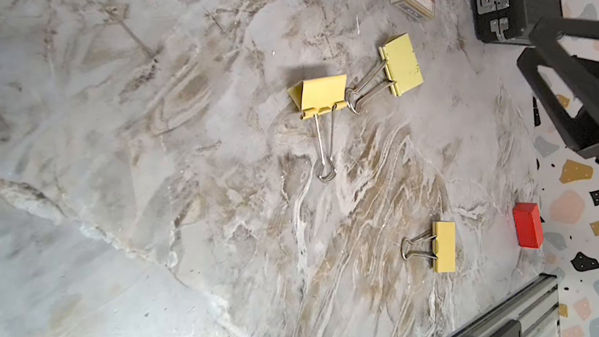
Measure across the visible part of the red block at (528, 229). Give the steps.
True size ~ 6.6 cm
Opposite edges: (524, 203), (532, 248)
Size in pixels = sqrt((532 - 524)**2 + (248 - 203)**2) = 46 px
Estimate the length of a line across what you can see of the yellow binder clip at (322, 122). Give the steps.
True size ~ 8.1 cm
Opposite edges: (316, 79), (331, 179)
Size in pixels = sqrt((331 - 316)**2 + (179 - 79)**2) = 101 px
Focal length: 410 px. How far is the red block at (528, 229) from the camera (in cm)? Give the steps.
Depth = focal length * true size / size in pixels = 410 * 6.6 / 46 = 58.8 cm
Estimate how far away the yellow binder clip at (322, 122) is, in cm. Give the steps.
Depth = focal length * true size / size in pixels = 410 * 8.1 / 101 = 32.9 cm
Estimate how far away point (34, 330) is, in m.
0.194
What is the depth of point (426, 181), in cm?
45.8
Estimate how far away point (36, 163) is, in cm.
19.9
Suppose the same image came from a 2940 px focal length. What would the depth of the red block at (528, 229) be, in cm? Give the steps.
Depth = focal length * true size / size in pixels = 2940 * 6.6 / 46 = 421.8 cm
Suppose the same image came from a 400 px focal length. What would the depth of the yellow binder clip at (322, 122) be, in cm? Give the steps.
Depth = focal length * true size / size in pixels = 400 * 8.1 / 101 = 32.1 cm
